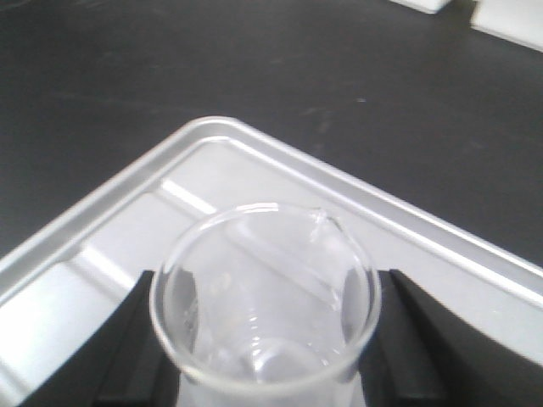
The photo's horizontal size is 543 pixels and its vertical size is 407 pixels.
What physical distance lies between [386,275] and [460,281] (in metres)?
0.082

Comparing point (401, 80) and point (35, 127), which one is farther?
point (401, 80)

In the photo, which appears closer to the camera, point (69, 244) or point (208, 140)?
point (69, 244)

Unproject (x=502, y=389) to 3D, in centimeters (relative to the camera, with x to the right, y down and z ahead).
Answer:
(3.5, 3.0, 6.4)

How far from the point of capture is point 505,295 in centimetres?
17.1

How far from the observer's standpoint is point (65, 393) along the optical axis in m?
0.070

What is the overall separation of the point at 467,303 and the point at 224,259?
104 mm

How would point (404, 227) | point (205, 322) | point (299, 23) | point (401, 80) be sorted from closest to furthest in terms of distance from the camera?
point (205, 322) < point (404, 227) < point (401, 80) < point (299, 23)

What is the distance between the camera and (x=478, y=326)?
162 millimetres

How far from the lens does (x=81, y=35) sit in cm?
29.8

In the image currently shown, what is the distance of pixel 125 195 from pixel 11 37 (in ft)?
0.585

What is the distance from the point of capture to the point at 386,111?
261mm

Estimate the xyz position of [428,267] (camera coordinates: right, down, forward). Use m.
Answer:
(0.066, 0.033, 0.177)

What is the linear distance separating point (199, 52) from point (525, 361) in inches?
10.62

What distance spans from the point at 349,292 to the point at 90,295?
0.101 metres

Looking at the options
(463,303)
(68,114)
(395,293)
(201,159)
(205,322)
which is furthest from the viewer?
(68,114)

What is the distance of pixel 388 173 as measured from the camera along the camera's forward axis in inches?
8.74

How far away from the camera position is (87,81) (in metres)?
0.260

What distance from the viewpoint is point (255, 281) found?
0.153 metres

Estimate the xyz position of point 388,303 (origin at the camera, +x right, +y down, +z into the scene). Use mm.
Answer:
(27, 27, 99)

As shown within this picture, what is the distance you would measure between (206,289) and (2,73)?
22.6 cm

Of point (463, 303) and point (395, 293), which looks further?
point (463, 303)

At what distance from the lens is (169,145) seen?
22.1 cm
